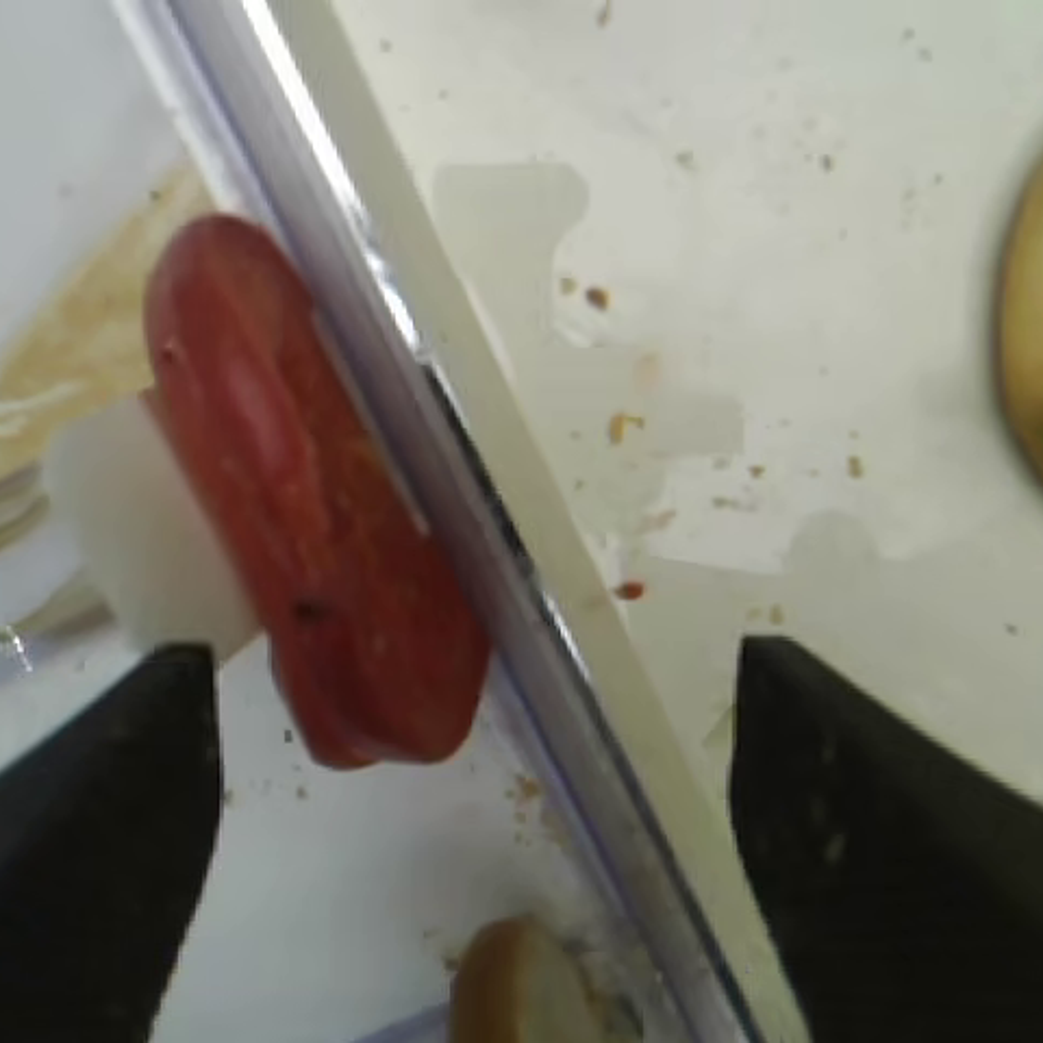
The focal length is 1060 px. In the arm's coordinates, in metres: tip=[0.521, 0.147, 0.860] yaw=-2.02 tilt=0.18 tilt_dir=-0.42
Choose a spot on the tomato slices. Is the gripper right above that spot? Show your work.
Tomato slices: pixel (313, 500)
Spot straight below the gripper: (474, 580)
Gap right in the picture ≈ -0.022 m
Gap up in the picture ≈ 0.018 m
Picture right, in the arm's axes = (cos(yaw), sin(yaw)) = (cos(-2.02), sin(-2.02)) = (-0.434, -0.901)
Picture up, in the arm's axes = (-sin(yaw), cos(yaw)) = (0.901, -0.434)
Move = gap right · picture right + gap up · picture up = -0.022 · (-0.434, -0.901) + 0.018 · (0.901, -0.434) = (0.026, 0.012) m
Target = tip + move = (0.521, 0.147) + (0.026, 0.012) = (0.547, 0.159) m
Length of the move = √(0.026² + 0.012²) = 0.029 m
Lined up (within 0.02 m)? 0.029 ≥ 0.02, so no
